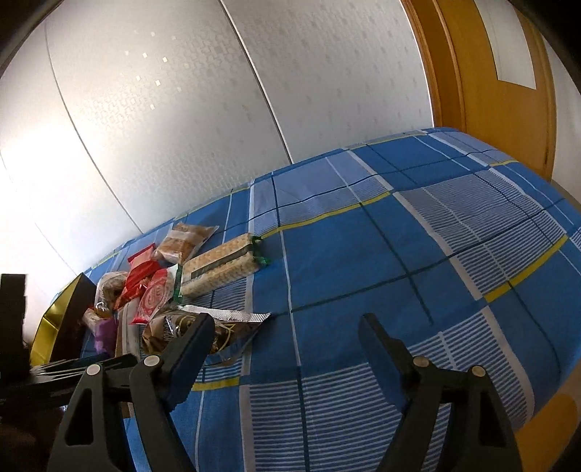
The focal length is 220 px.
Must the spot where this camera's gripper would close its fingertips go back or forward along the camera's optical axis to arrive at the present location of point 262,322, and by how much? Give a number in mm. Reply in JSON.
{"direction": "forward", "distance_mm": 31}

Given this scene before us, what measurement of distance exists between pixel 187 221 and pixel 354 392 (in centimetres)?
36.7

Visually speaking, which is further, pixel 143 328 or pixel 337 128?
pixel 337 128

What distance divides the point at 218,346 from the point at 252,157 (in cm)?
36.2

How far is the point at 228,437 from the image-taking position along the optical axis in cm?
10.1

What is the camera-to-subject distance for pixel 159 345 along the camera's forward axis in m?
0.15

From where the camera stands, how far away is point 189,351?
0.08 metres

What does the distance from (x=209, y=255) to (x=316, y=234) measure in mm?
116

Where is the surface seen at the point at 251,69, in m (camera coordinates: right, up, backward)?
(-0.061, 0.325, -0.290)

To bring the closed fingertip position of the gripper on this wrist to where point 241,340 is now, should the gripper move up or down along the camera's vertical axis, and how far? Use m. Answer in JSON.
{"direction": "down", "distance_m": 0.024}

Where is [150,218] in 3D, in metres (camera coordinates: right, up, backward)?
(-0.314, 0.082, -0.445)

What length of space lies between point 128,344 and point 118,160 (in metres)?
0.39

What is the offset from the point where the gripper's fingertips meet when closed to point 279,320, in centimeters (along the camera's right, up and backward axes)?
(-0.6, -1.3, -3.0)

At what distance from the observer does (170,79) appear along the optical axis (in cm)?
27.1

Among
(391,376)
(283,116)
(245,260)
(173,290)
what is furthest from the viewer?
(283,116)

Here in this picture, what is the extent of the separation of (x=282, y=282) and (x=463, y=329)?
5.67 inches

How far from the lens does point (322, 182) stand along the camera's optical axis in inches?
11.37

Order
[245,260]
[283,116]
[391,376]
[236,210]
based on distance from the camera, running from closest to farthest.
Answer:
[391,376]
[245,260]
[236,210]
[283,116]

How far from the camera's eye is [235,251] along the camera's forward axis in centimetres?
21.7

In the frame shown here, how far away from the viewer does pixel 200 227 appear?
0.29 metres

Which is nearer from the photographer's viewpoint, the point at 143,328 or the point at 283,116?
the point at 143,328

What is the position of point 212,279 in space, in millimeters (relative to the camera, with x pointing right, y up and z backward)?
(-71, -25, -206)

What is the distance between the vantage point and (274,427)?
0.332 ft

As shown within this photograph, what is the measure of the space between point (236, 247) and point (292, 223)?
68 millimetres

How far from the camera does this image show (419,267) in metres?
0.15

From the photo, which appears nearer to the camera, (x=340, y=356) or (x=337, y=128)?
(x=340, y=356)

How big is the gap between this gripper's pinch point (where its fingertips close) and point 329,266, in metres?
0.07
